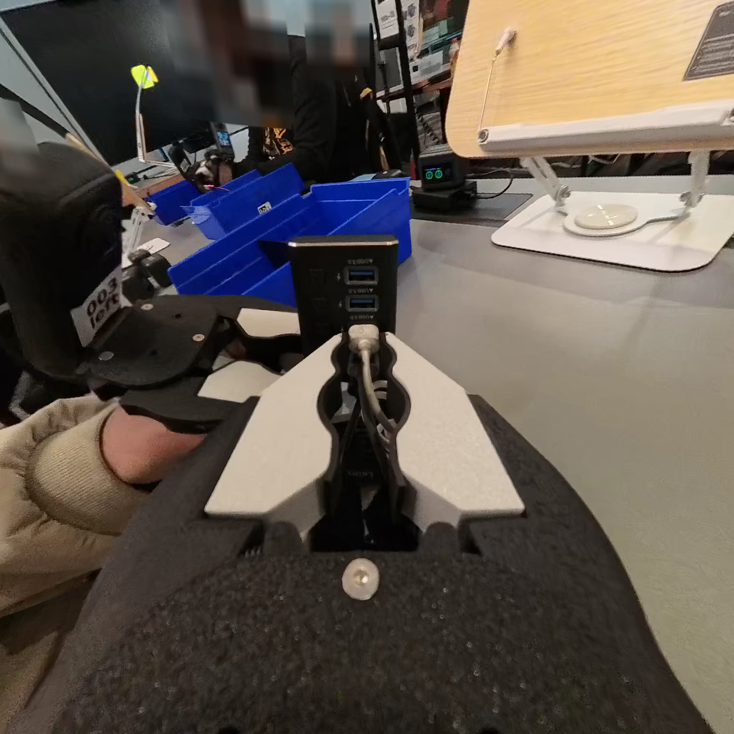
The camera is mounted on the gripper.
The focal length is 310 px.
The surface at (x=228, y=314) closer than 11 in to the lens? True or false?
True
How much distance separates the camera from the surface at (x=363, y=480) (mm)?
194 mm
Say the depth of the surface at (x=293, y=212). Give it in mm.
518 mm
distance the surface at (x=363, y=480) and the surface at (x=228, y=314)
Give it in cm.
13.4 cm
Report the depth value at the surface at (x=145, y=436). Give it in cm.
18.2 cm
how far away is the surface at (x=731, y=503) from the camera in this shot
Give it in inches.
6.6 in
